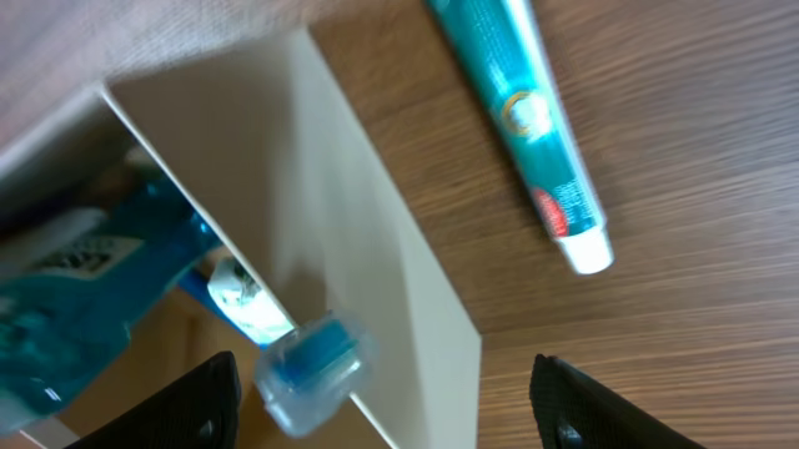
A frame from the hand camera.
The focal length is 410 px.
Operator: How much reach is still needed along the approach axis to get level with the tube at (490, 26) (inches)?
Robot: ~3.4 in
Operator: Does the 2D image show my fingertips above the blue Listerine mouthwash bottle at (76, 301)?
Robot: no
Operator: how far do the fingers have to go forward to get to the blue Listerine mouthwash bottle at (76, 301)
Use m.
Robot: ~0.027 m
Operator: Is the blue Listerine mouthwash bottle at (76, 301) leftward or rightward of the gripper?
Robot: left
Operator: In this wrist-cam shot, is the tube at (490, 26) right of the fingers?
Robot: yes
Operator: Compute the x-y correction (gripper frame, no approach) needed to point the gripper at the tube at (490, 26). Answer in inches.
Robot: 1.3 in right / 3.0 in up
